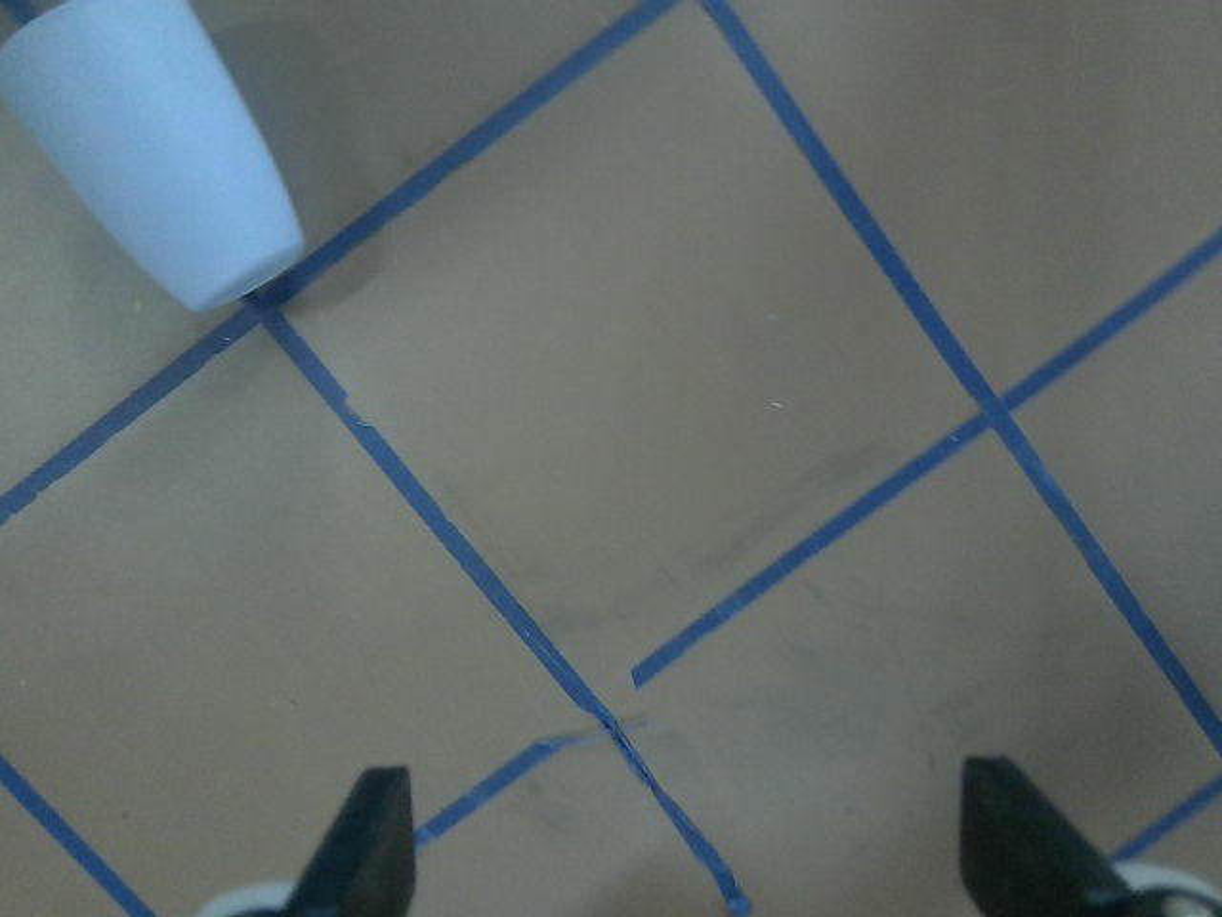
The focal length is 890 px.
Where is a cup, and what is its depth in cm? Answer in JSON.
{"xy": [121, 86], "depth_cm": 31.5}
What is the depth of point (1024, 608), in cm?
43.8
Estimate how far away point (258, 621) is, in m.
0.41
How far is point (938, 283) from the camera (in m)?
0.42
